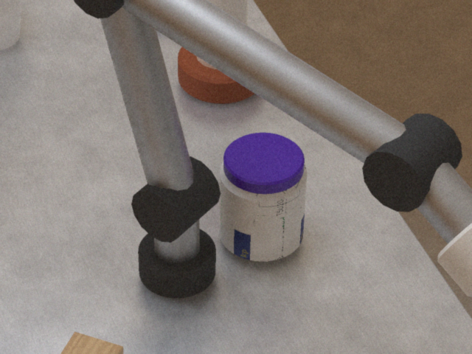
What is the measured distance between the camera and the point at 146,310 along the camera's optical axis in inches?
52.31

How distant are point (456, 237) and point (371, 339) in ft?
0.800

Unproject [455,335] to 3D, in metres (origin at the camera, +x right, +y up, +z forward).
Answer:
(0.203, -0.147, 1.310)

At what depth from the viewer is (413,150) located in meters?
1.103

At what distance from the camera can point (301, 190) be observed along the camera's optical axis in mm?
1338

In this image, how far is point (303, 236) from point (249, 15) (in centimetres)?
38.7

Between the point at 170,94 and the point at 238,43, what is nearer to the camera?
the point at 238,43

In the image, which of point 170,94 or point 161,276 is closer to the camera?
point 170,94

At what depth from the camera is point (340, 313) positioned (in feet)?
4.363

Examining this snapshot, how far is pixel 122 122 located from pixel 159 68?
32.6cm

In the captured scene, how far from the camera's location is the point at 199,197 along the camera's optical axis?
128.4cm

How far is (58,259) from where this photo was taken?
1378 millimetres

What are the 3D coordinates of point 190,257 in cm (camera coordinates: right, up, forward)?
(-4.3, -7.6, 132.9)

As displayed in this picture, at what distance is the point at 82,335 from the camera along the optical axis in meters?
1.243

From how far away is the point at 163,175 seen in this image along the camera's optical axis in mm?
1264

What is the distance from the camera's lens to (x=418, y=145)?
110.7 cm

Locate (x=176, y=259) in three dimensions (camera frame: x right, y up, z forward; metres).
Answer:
(-0.056, -0.077, 1.323)

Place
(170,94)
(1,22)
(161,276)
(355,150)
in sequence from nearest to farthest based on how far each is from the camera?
(355,150)
(170,94)
(161,276)
(1,22)

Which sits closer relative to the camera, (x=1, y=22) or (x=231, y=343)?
(x=231, y=343)

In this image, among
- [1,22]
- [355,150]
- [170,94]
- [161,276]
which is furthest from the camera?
[1,22]

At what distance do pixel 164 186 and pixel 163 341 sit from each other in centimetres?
14.5

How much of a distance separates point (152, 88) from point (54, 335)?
0.839ft

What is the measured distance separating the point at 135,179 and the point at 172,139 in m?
0.227
